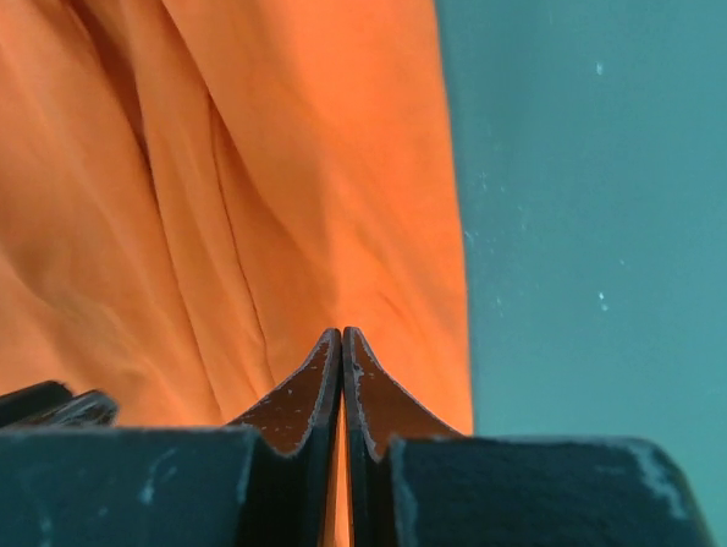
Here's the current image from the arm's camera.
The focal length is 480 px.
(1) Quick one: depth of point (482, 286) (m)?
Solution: ~0.186 m
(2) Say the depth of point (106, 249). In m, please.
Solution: ~0.171 m
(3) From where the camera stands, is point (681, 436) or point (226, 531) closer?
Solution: Point (226, 531)
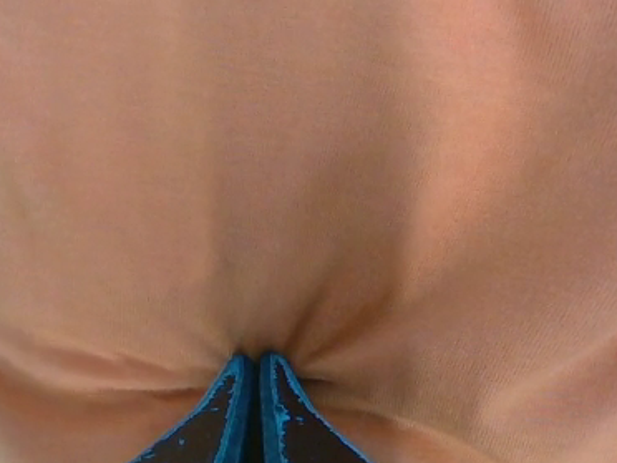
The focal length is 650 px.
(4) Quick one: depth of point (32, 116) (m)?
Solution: ~0.135 m
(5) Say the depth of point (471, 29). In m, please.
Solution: ~0.115 m
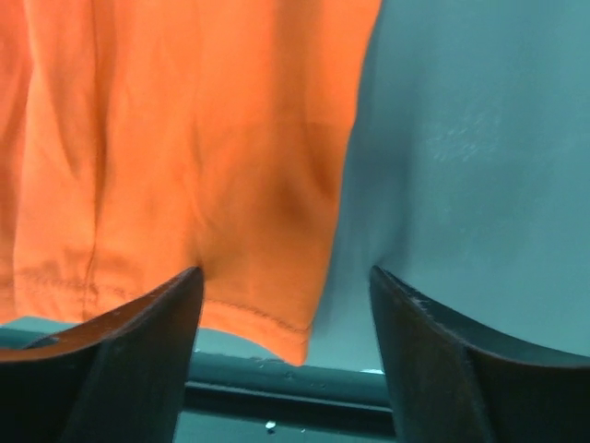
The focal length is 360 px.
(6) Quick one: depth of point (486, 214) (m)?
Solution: ~0.134 m
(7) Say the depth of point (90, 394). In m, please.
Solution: ~0.065 m
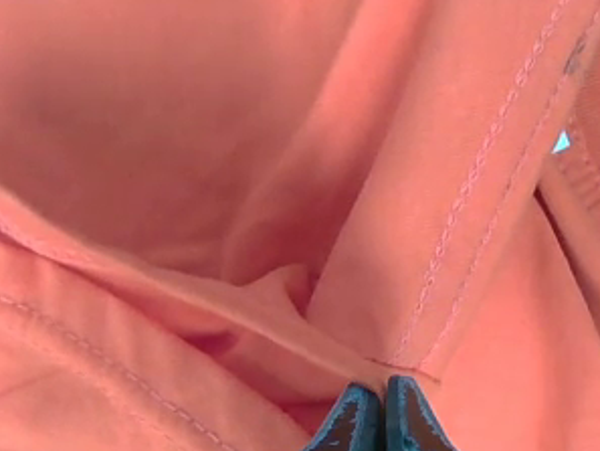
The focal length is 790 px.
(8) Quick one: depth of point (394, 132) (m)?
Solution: ~0.163 m
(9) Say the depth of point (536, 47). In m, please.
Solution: ~0.155 m
